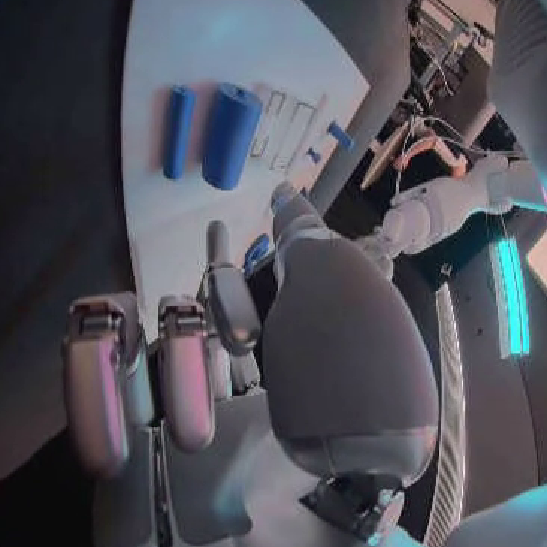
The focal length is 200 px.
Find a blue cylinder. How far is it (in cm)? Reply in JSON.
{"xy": [235, 112], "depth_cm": 11.2}
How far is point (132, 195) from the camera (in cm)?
11.9
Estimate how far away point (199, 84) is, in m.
0.103
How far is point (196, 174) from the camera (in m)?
0.156
